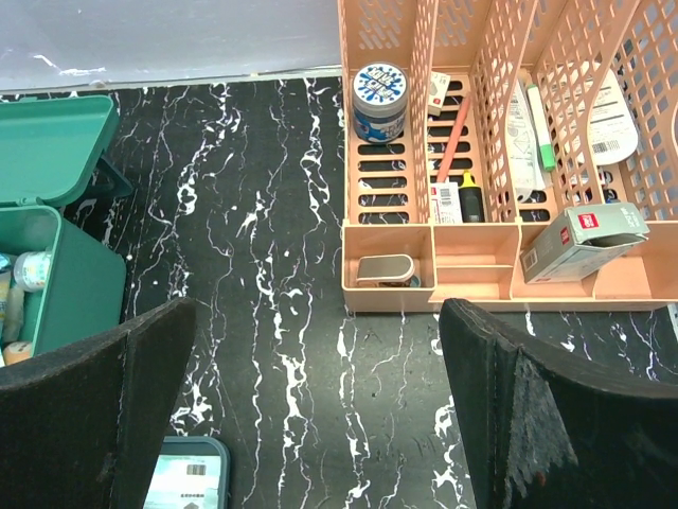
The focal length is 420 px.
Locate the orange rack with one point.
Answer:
(471,293)

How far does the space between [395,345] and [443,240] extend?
12.0 centimetres

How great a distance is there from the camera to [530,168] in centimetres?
47.7

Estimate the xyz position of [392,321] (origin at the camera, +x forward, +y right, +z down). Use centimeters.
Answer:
(44.7, 5.6, 6.8)

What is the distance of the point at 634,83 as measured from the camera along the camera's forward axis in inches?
18.06

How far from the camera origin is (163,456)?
40.8 centimetres

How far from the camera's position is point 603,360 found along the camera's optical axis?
42.0cm

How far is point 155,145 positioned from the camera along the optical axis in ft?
1.791

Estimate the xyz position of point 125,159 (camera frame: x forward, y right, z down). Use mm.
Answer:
(541, -280, -129)

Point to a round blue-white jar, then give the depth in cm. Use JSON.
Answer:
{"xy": [379, 101], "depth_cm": 45.6}

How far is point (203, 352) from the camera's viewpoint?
1.470 ft

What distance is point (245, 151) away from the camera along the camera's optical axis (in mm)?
534

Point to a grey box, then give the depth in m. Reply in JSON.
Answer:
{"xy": [585, 243], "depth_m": 0.326}

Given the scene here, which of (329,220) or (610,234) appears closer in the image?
(610,234)

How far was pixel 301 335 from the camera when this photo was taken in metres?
0.448

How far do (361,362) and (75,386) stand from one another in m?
0.373

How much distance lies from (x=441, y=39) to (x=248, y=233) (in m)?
0.330

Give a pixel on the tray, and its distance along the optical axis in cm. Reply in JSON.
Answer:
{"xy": [184, 477], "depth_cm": 39.9}

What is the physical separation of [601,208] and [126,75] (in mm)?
614

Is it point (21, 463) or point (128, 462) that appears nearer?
point (21, 463)

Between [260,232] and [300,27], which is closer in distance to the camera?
[260,232]
